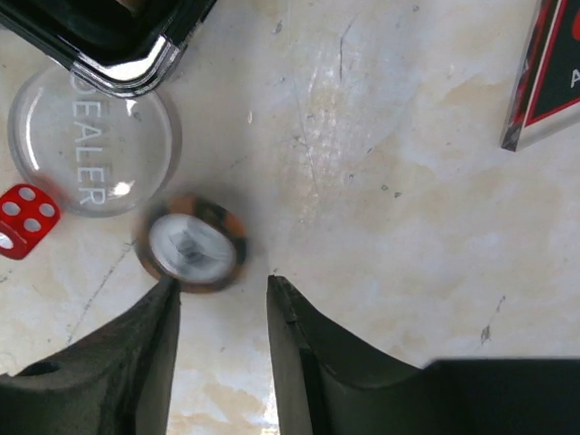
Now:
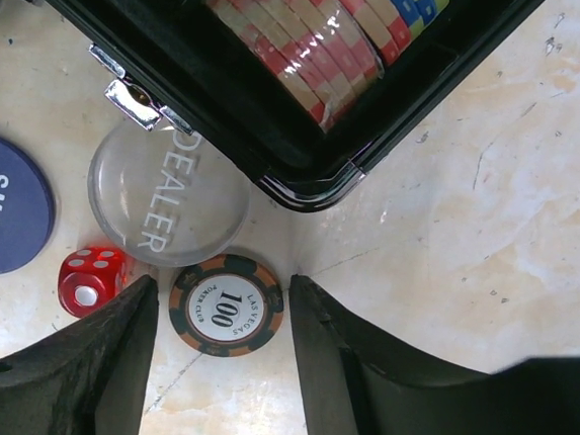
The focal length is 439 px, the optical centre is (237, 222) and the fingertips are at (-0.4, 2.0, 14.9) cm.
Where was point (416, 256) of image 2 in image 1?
[296, 156]
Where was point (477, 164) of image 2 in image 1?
[339, 50]
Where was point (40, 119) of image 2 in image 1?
out of view
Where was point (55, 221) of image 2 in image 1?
out of view
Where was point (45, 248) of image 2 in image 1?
out of view
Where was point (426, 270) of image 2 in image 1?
[310, 170]
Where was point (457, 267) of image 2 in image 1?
[341, 164]
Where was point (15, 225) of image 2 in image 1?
out of view
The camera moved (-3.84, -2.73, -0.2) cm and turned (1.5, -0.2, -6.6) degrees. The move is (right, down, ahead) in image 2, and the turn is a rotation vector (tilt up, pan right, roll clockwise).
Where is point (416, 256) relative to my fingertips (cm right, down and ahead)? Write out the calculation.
Match in image 1: (296, 156)
Lens distortion: small
With the camera's turn undone = (296, 156) rotated by (-1.5, 0.2, 6.6) degrees = (304, 175)
Disparity in x = 304 - 416 = -112 px
Pixels from centre = 304 - 237 = 67 px
Depth = (focal length * move right - pixels from centre * move ahead) / disparity = (439 * (-3.84) - 67 * (-0.2)) / (-112) = (-1685.76 - (-13.4)) / (-112) = -1672.36 / (-112) = 14.9 cm
Right of the camera = (x - centre x) * depth / focal length = (416 - 237) * 14.9 / 439 = 6.1 cm
Down from the camera = (y - centre y) * depth / focal length = (256 - 222) * 14.9 / 439 = 1.2 cm
Offset = (right, down, depth) - fingertips = (6.1, 1.2, 14.9) - (-0.4, 2.0, 14.9) = (6.5, -0.8, 0.0) cm
Between the fingers? no
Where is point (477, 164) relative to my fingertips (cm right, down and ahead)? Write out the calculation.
Match in image 1: (339, 50)
Lens distortion: small
With the camera's turn undone = (339, 50) rotated by (-1.5, 0.2, 6.6) degrees = (358, 76)
Disparity in x = 358 - 477 = -119 px
Pixels from centre = 358 - 237 = 121 px
Depth = (focal length * move right - pixels from centre * move ahead) / disparity = (439 * (-3.84) - 121 * (-0.2)) / (-119) = (-1685.76 - (-24.2)) / (-119) = -1661.56 / (-119) = 14.0 cm
Right of the camera = (x - centre x) * depth / focal length = (477 - 237) * 14.0 / 439 = 7.7 cm
Down from the camera = (y - centre y) * depth / focal length = (164 - 222) * 14.0 / 439 = -1.8 cm
Offset = (right, down, depth) - fingertips = (7.7, -1.8, 14.0) - (-0.4, 2.0, 14.9) = (8.1, -3.8, -0.9) cm
Between the fingers? no
